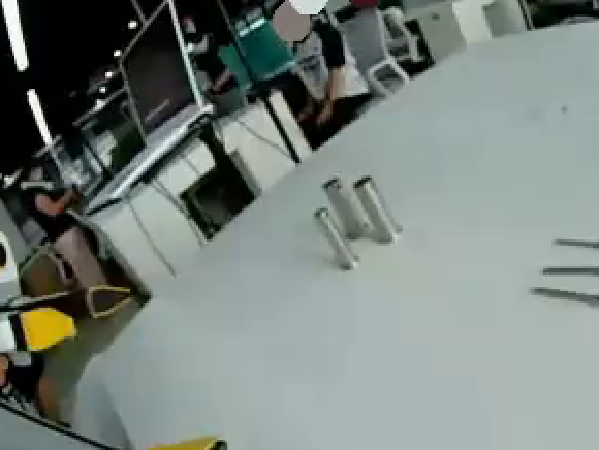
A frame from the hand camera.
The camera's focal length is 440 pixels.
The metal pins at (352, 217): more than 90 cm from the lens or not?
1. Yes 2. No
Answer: 2.
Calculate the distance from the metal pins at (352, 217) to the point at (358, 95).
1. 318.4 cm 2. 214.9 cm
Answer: 2.
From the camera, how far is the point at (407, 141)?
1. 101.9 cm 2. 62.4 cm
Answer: 2.
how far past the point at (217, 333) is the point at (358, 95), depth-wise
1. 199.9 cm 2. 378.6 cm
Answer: 1.
